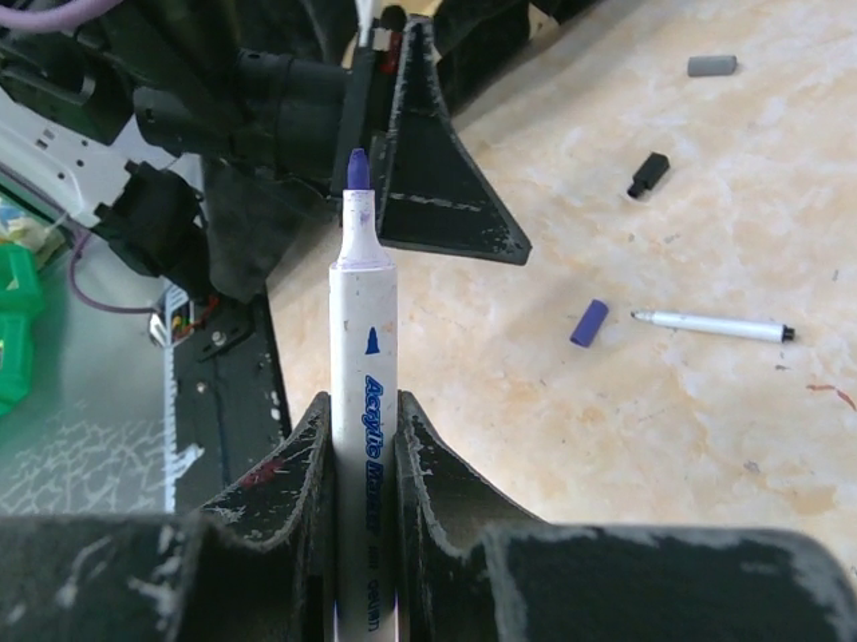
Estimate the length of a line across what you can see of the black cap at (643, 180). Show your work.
True size ≈ 3.7 cm
Edges: (630, 197), (664, 156)
Size in pixels = sqrt((664 - 630)^2 + (197 - 156)^2) = 53 px
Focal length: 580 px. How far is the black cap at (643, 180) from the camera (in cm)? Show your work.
Depth = focal length * true size / size in pixels = 580 * 3.7 / 53 = 40.5 cm
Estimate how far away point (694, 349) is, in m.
0.334
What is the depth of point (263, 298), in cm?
57.0
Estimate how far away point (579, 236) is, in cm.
41.4
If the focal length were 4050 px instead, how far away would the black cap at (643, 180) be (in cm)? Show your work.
Depth = focal length * true size / size in pixels = 4050 * 3.7 / 53 = 282.7 cm
